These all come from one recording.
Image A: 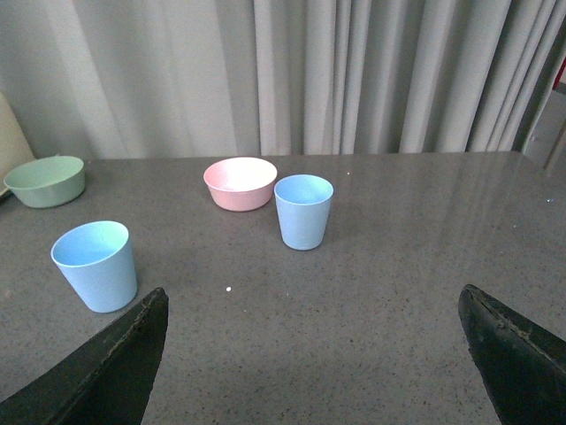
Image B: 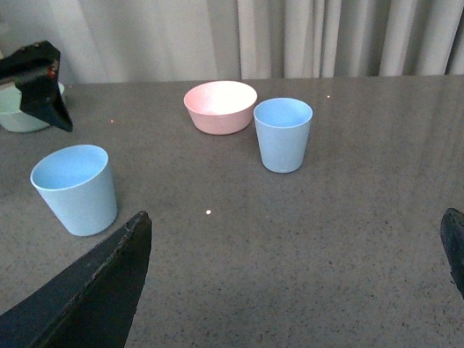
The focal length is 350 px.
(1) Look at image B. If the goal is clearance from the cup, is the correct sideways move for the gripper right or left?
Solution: right
